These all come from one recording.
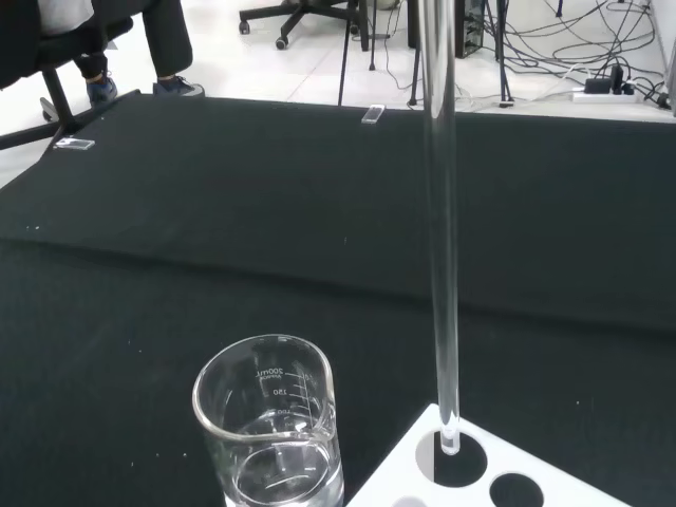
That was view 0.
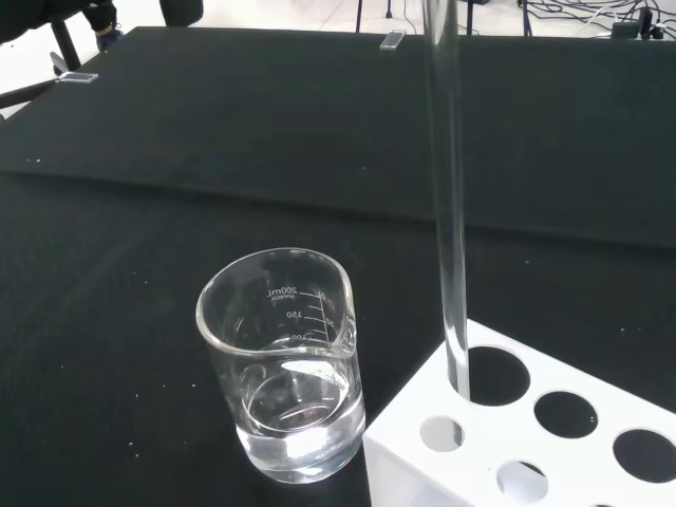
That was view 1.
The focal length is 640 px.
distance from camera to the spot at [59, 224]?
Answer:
19.8 inches.
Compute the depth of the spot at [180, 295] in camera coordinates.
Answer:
16.8 inches.
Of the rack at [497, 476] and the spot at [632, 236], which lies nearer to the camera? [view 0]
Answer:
The rack at [497, 476].
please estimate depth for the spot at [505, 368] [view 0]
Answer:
17.1 inches.
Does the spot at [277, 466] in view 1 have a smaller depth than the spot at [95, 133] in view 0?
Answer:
Yes.
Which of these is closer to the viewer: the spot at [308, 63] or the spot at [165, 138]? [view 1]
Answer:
The spot at [165, 138].
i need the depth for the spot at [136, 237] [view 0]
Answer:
23.3 inches.
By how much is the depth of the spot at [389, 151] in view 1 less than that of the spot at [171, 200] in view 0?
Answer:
4.1 inches.
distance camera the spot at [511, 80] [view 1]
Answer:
24.2 inches.
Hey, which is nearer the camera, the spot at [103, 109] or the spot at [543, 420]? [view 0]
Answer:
The spot at [543, 420].
